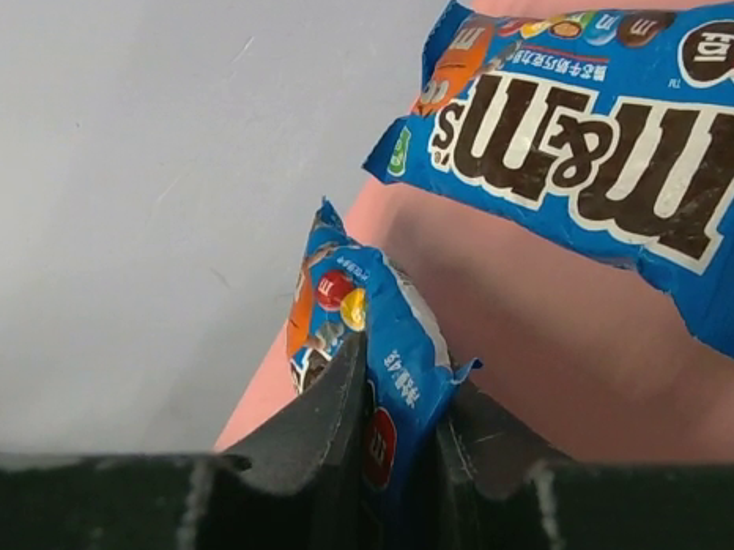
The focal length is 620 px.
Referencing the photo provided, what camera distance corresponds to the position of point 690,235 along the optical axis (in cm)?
9.7

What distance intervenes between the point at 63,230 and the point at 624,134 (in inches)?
30.63

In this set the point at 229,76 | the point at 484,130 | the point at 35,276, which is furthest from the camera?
the point at 35,276

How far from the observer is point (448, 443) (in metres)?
0.08

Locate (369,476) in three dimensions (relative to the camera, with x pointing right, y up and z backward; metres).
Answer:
(0.000, -0.035, -0.107)

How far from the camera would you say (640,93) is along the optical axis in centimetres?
11.5

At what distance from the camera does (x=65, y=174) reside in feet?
2.41

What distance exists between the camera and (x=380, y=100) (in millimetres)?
783

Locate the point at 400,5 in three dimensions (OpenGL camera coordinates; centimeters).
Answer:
(4.1, 32.0, -72.7)

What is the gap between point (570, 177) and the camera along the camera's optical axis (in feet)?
0.40

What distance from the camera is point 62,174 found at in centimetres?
73.3

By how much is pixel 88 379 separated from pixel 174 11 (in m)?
0.52

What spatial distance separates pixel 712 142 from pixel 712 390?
0.04 metres

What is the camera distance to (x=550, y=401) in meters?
0.13

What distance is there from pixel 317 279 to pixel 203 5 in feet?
2.00

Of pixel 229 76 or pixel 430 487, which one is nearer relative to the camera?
pixel 430 487

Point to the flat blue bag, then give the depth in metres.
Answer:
[633, 159], 0.111 metres

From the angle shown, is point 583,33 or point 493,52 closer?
point 583,33
